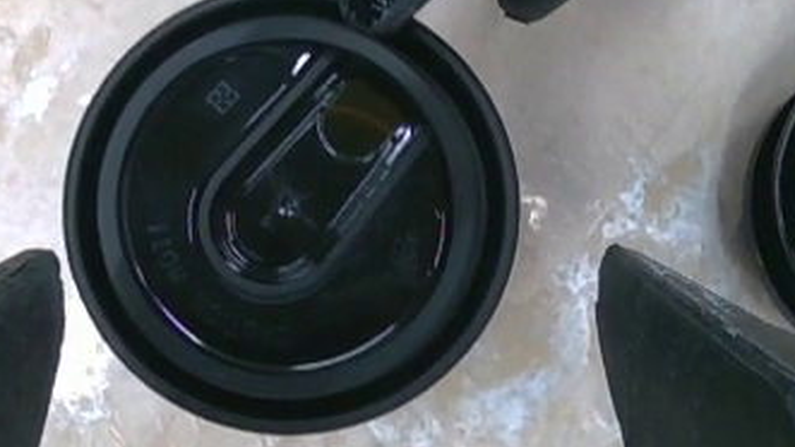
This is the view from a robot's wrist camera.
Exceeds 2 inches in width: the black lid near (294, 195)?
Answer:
yes
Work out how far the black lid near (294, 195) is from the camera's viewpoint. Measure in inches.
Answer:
6.9 inches
